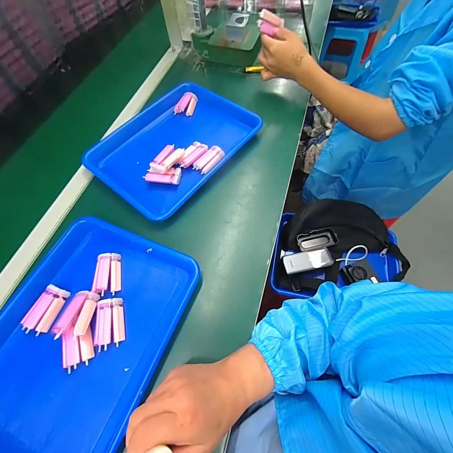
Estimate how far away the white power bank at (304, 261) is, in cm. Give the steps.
Endpoints: (283, 266), (331, 256)
True size ≈ 13.1 cm
Apparent size = sqrt((331 - 283)^2 + (266 - 256)^2) = 49 px
Focal length ≈ 230 px
Depth = focal length * true size / apparent size = 230 * 13.1 / 49 = 61.5 cm
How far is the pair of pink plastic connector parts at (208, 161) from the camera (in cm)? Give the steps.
Endpoints: (197, 170), (221, 148)
True size ≈ 6.8 cm
Apparent size = sqrt((221 - 197)^2 + (170 - 148)^2) = 33 px
Depth = focal length * true size / apparent size = 230 * 6.8 / 33 = 47.4 cm
